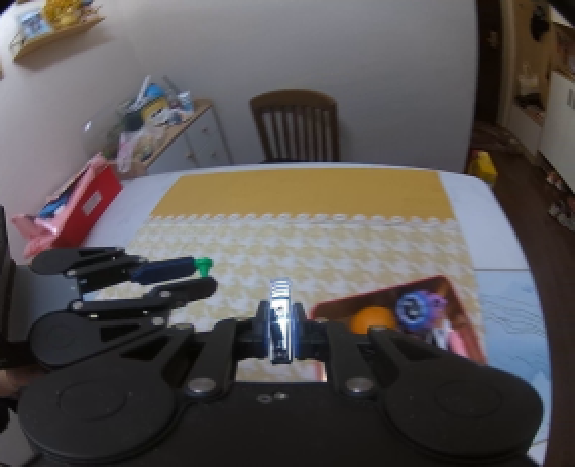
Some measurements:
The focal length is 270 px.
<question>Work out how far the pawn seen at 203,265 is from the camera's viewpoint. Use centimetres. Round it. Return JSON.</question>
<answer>{"result_cm": 21}</answer>
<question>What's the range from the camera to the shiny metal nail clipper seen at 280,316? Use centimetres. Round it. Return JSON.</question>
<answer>{"result_cm": 12}</answer>
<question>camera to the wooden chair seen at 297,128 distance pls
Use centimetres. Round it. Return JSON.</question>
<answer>{"result_cm": 117}</answer>
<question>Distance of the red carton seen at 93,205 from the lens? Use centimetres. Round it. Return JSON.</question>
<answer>{"result_cm": 66}</answer>
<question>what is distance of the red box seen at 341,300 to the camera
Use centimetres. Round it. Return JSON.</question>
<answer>{"result_cm": 30}</answer>
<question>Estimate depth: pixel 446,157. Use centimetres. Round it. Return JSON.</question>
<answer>{"result_cm": 113}</answer>
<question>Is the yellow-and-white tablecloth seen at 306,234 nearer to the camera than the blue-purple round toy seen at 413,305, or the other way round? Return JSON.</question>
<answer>{"result": "blue-purple round toy"}</answer>
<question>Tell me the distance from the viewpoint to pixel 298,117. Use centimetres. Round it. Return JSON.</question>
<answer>{"result_cm": 113}</answer>
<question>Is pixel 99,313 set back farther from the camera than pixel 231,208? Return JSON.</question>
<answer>{"result": false}</answer>
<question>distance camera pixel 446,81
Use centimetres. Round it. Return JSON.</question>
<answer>{"result_cm": 85}</answer>
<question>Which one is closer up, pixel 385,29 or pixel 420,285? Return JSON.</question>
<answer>{"result": "pixel 420,285"}</answer>
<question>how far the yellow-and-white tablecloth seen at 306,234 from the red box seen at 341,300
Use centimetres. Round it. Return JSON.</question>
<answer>{"result_cm": 19}</answer>
